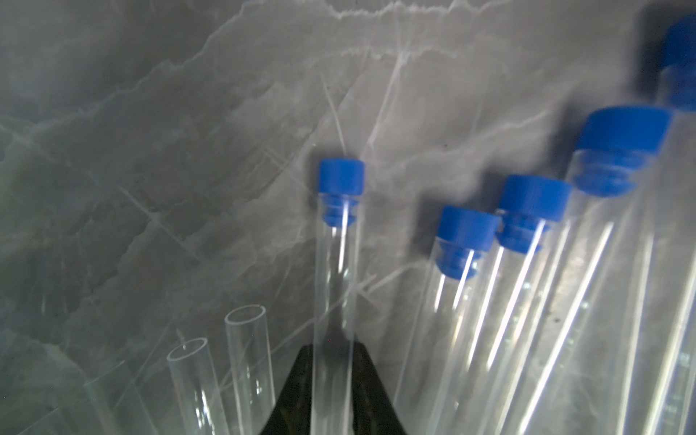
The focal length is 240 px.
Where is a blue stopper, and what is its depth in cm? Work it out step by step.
Pixel: (535, 197)
Opposite edges: (517, 251), (542, 177)
Size in pixels = √((542 − 517)² + (251 − 177)²) = 78 px
Physical size ≈ 2.1 cm
Depth = focal length × physical size / size in pixels = 240 × 2.1 / 78 = 6.5 cm
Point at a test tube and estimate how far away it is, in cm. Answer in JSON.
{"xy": [342, 173], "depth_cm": 7.9}
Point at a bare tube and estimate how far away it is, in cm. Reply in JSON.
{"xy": [112, 392], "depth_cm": 12.3}
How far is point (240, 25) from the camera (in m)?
0.089
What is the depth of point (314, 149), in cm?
8.8
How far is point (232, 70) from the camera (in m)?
0.091
